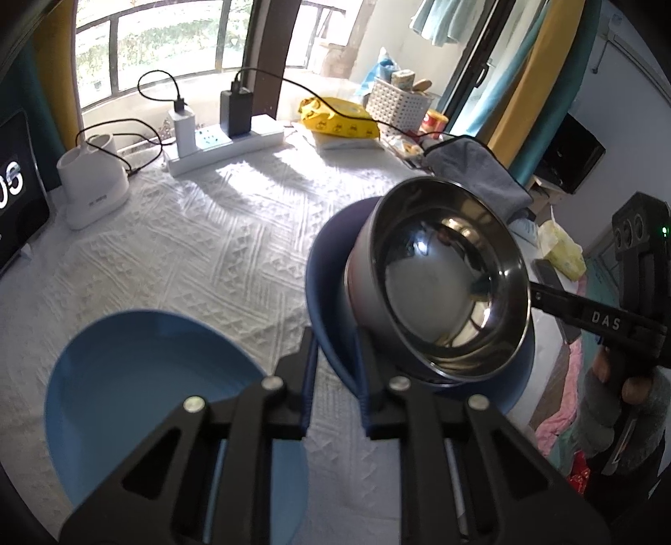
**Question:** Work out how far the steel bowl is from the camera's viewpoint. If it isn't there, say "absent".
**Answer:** Somewhere near 15.4 centimeters.

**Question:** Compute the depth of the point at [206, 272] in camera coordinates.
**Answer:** It's 21.8 centimeters away.

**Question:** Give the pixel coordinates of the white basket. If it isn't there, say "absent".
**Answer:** [399, 105]

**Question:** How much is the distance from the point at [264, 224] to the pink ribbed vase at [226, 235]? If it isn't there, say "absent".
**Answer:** absent

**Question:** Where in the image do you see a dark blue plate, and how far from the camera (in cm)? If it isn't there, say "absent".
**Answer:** [331, 268], 15.0 centimeters

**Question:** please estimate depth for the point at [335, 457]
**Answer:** Roughly 15.6 centimeters.

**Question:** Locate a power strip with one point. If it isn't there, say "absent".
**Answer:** [218, 147]

